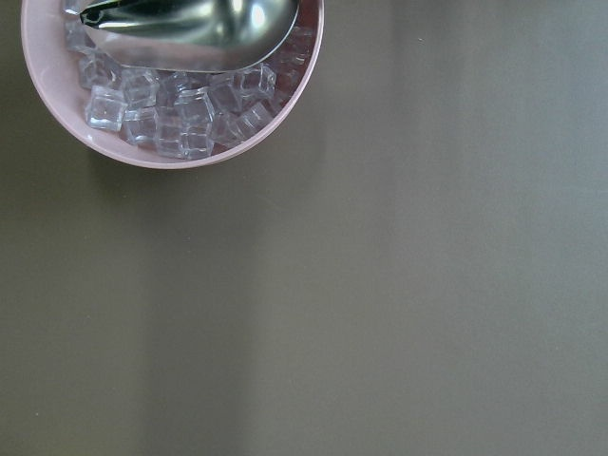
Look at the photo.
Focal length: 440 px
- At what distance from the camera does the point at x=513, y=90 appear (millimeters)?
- 372 mm.
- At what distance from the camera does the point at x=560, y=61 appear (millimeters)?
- 371 mm.
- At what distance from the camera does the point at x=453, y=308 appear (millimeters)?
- 368 mm.
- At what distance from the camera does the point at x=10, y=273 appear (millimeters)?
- 381 mm.
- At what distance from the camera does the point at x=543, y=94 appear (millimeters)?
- 371 mm.
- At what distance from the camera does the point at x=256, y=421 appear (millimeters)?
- 371 mm.
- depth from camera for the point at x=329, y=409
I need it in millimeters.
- 369 mm.
